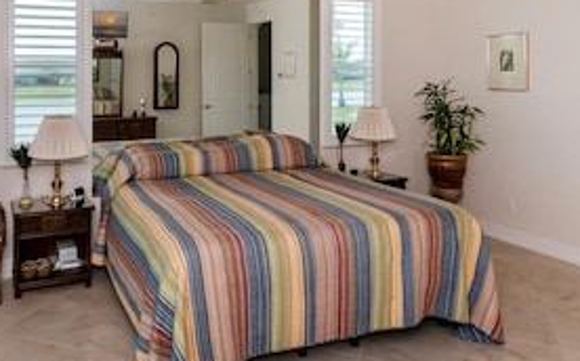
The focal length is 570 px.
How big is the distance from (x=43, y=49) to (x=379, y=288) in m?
2.65

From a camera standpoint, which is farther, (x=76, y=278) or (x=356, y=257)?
(x=76, y=278)

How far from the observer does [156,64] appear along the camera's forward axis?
462cm

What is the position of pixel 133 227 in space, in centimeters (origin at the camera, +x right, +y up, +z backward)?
(-84, -24, -299)

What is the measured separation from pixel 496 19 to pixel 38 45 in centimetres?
368

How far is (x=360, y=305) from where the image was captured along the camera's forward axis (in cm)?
287

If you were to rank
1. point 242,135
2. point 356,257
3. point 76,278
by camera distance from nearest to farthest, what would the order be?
1. point 356,257
2. point 76,278
3. point 242,135

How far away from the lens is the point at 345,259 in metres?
2.77

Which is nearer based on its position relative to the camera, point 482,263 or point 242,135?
point 482,263

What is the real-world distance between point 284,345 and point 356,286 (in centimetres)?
43

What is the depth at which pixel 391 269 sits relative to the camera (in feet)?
9.54

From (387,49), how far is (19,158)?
3223mm

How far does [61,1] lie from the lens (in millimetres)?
3647

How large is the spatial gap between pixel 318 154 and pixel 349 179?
1.07 meters

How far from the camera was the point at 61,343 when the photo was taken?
2.98m

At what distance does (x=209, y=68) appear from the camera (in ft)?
15.8

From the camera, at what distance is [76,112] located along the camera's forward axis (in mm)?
3835

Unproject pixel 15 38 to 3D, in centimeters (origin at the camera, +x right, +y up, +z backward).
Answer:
(-187, 96, -356)

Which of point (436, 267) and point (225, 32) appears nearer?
point (436, 267)

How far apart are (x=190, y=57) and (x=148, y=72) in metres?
0.41

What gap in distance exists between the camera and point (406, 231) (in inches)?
115

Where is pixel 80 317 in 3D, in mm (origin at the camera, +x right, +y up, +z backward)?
(-1210, -768, -3275)

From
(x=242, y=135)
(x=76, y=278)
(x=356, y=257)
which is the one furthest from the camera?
(x=242, y=135)
